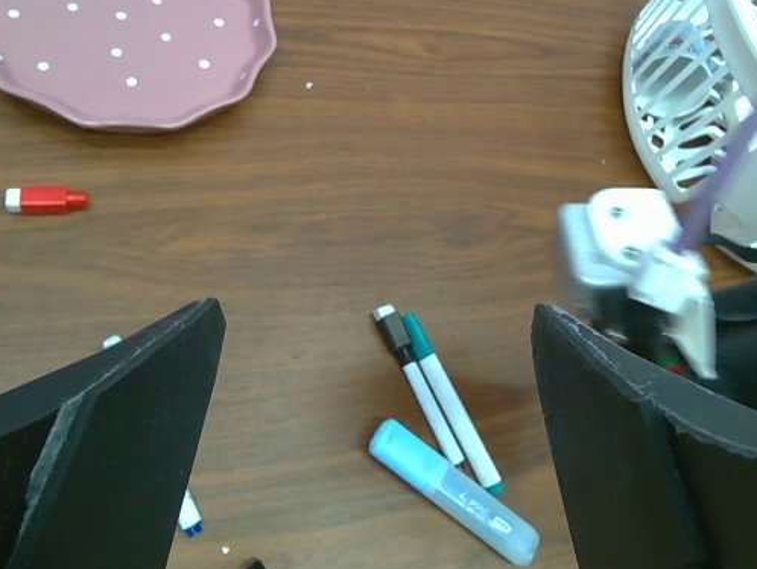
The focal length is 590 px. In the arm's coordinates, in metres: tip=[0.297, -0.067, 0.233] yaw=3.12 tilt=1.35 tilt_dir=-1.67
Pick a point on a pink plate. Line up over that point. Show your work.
Pink plate: pixel (110, 14)
Spot straight below the gripper: (260, 439)
Gap right in the picture ≈ -0.135 m
Gap up in the picture ≈ 0.267 m
Picture right, in the arm's axes = (cos(yaw), sin(yaw)) = (cos(3.12), sin(3.12)) = (-1.000, 0.022)
Picture up, in the arm's axes = (-sin(yaw), cos(yaw)) = (-0.022, -1.000)
Move = gap right * picture right + gap up * picture up = -0.135 * (-1.000, 0.022) + 0.267 * (-0.022, -1.000) = (0.129, -0.270) m
Target = tip + move = (0.297, -0.067) + (0.129, -0.270) = (0.426, -0.337) m
Distance to move = sqrt(0.129^2 + (-0.270)^2) = 0.299 m
Lined up already (within 0.02 m)? 0.299 >= 0.02, so no
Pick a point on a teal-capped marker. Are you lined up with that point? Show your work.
Teal-capped marker: pixel (467, 437)
Spot straight below the gripper: (260, 439)
Gap right in the picture ≈ 0.125 m
Gap up in the picture ≈ 0.007 m
Picture right, in the arm's axes = (cos(yaw), sin(yaw)) = (cos(3.12), sin(3.12)) = (-1.000, 0.022)
Picture up, in the arm's axes = (-sin(yaw), cos(yaw)) = (-0.022, -1.000)
Move = gap right * picture right + gap up * picture up = 0.125 * (-1.000, 0.022) + 0.007 * (-0.022, -1.000) = (-0.125, -0.004) m
Target = tip + move = (0.297, -0.067) + (-0.125, -0.004) = (0.172, -0.071) m
Distance to move = sqrt((-0.125)^2 + (-0.004)^2) = 0.125 m
Lined up (within 0.02 m)? 0.125 >= 0.02, so no
